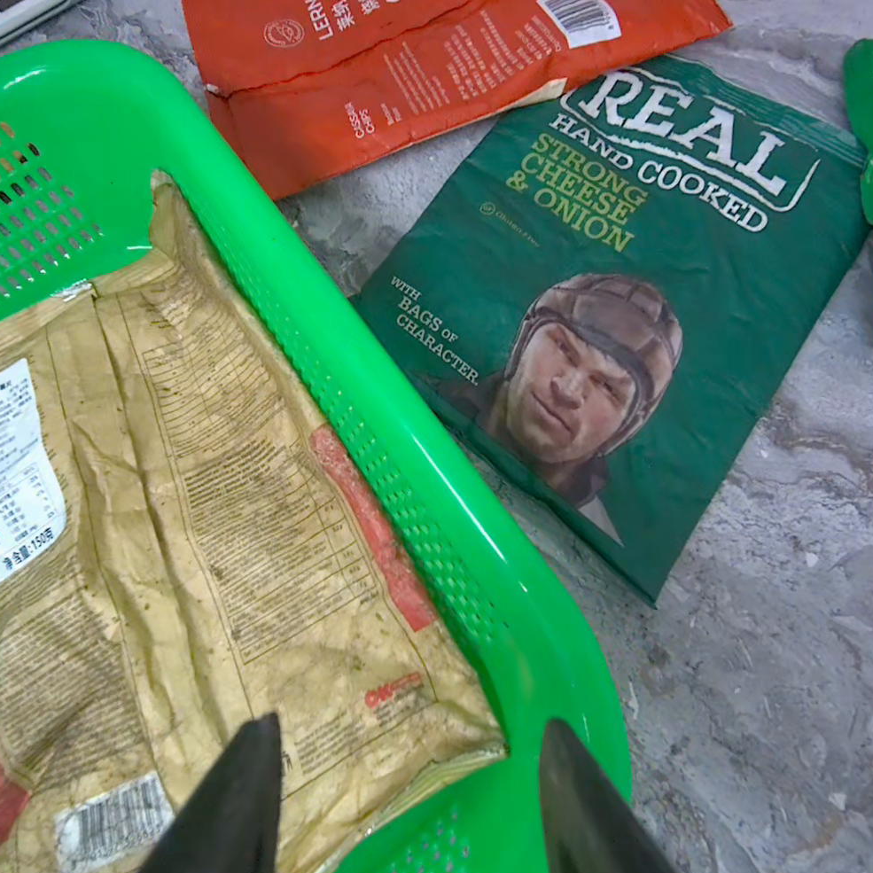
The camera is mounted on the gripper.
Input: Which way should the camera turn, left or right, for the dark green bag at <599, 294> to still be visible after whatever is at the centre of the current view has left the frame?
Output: right
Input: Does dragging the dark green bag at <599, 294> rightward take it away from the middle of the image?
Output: yes
